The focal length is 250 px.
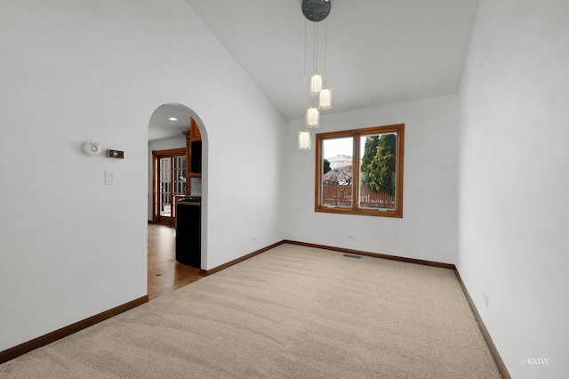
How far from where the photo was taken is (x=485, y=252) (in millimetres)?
2129

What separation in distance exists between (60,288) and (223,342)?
138 cm

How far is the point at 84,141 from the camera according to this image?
2.17 m

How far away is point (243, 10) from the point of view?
309 centimetres

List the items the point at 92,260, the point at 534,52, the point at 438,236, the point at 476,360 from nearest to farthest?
the point at 534,52, the point at 476,360, the point at 92,260, the point at 438,236

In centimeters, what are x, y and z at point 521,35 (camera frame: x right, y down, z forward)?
(138, -90, 148)

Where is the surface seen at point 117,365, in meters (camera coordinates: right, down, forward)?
(-1.14, 1.20, 1.73)

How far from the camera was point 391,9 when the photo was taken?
277cm

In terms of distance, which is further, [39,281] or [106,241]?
[106,241]

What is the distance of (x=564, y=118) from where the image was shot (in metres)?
1.07

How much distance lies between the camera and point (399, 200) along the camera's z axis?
13.7 ft

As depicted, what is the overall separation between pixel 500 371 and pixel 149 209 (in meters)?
9.22

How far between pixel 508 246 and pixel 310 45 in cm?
310

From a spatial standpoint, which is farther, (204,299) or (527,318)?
(204,299)

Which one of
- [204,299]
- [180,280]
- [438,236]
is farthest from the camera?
[438,236]

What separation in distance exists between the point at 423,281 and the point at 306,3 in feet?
12.0

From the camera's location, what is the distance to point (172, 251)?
4.75m

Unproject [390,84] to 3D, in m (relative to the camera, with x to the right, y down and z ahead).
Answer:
(1.60, -1.57, 3.81)

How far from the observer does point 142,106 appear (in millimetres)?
2592

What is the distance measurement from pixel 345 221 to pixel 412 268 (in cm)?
131

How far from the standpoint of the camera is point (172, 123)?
639 cm

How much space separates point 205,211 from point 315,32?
2.71m

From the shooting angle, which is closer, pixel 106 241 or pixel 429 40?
pixel 106 241
